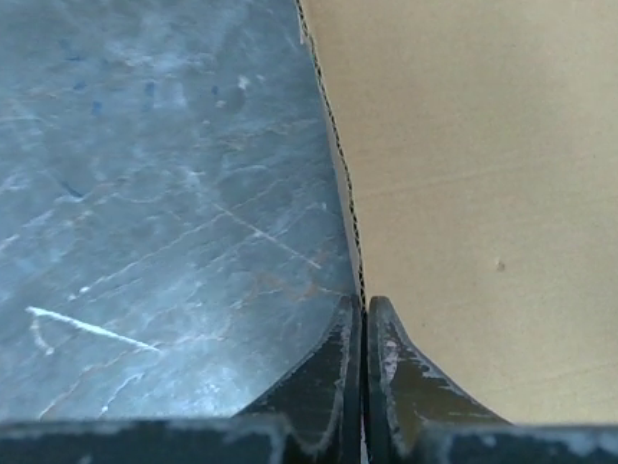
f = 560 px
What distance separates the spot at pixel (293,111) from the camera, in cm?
29 centimeters
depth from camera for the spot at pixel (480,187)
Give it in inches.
11 inches
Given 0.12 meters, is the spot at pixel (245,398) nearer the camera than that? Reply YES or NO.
NO
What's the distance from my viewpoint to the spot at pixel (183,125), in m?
0.29 meters
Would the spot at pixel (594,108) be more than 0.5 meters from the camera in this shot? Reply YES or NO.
NO
